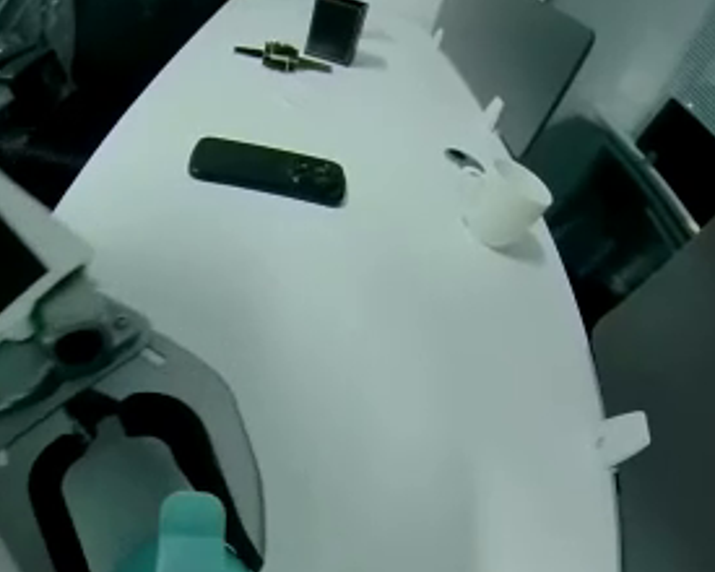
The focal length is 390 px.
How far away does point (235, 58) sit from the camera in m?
0.682

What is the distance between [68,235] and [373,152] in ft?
1.618

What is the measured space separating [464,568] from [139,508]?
0.763 feet

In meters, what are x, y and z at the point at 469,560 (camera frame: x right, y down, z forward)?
(0.096, 0.184, 0.255)

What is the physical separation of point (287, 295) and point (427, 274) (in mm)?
157

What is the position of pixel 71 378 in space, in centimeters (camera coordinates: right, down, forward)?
(-10.7, 3.0, 12.0)

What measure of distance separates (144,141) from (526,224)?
443 mm

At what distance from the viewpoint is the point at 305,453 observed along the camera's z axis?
0.254 meters

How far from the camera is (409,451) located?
0.948 feet

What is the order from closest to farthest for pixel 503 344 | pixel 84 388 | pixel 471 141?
pixel 84 388
pixel 503 344
pixel 471 141

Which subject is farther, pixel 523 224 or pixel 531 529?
pixel 523 224

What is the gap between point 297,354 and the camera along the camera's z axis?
11.97 inches

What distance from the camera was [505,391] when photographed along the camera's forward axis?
1.213 feet

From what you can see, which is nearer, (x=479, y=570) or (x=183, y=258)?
(x=479, y=570)

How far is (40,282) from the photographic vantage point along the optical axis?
0.343 ft

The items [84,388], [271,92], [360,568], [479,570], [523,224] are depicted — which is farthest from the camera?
[271,92]

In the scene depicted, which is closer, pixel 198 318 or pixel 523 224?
pixel 198 318

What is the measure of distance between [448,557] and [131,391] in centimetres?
24.6

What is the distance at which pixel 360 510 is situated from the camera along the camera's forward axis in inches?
9.58

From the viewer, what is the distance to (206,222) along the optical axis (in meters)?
0.369

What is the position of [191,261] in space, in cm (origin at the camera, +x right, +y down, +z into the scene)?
(-13.9, -2.7, 32.9)

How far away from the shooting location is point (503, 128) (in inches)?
30.67

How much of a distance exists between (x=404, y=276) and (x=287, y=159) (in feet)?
0.614
